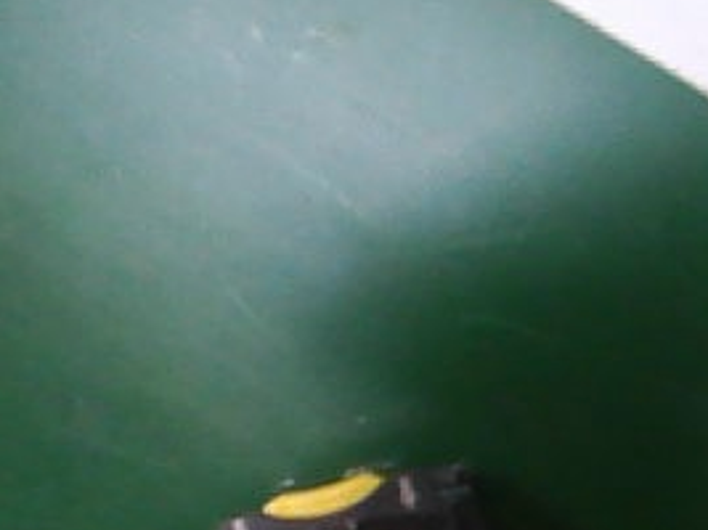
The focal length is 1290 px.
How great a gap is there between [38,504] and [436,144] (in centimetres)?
7.3

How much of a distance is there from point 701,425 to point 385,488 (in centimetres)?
4.5

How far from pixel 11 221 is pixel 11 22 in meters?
0.027

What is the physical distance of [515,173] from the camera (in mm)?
167

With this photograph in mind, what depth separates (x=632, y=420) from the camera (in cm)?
16.5

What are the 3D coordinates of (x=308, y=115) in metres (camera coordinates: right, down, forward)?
(-0.006, -0.020, 0.171)

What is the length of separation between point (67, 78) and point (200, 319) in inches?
1.45

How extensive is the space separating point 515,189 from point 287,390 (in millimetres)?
40

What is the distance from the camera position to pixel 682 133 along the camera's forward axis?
16.4 centimetres

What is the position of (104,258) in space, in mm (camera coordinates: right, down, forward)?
(-33, -1, 174)

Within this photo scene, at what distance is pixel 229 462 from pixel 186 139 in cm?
4.3

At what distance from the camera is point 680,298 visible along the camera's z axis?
164 mm

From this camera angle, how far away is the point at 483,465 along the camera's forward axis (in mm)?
168

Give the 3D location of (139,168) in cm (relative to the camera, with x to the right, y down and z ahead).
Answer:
(-2.9, -1.3, 17.4)

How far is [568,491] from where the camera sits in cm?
16.6

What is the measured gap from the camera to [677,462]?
164mm

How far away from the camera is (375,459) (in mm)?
169

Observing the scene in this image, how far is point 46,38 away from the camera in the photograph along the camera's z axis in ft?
0.576
